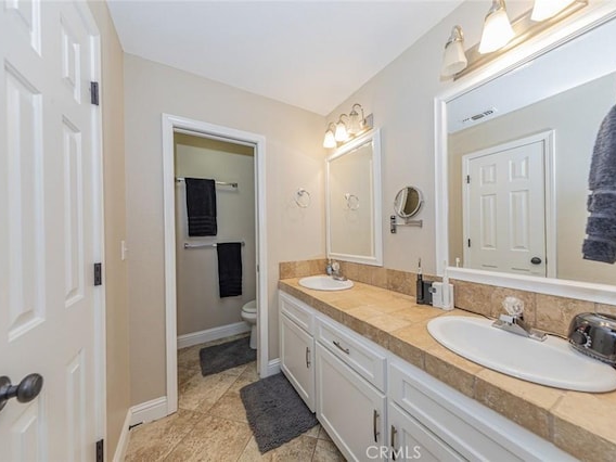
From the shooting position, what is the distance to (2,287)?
0.55 m

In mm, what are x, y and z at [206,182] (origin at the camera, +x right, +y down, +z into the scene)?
(-1132, -544, 2766)

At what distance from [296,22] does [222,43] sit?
0.51 m

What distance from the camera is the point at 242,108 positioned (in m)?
2.03

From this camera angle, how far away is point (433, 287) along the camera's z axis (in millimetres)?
1337

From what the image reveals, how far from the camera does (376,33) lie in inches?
57.3

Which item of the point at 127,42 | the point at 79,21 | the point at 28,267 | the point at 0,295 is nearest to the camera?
the point at 0,295

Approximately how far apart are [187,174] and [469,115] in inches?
105

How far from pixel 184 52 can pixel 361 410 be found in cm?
236

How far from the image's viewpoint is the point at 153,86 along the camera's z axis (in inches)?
67.4

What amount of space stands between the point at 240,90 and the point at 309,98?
59 centimetres

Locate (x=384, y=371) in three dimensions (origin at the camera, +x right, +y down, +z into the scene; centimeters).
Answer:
(33, 61, 103)

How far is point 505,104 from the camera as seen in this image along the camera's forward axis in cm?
113

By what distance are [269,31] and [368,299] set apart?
68.8 inches

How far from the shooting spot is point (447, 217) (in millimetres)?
1356

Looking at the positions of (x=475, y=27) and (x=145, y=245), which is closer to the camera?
(x=475, y=27)

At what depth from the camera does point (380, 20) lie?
1361mm

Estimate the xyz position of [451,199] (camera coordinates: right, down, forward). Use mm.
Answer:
(821, -182, 1344)

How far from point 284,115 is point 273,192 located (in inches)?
28.7

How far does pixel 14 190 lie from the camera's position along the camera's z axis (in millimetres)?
598

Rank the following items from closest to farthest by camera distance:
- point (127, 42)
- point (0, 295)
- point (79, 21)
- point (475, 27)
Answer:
point (0, 295) → point (79, 21) → point (475, 27) → point (127, 42)

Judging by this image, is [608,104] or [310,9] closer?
[608,104]
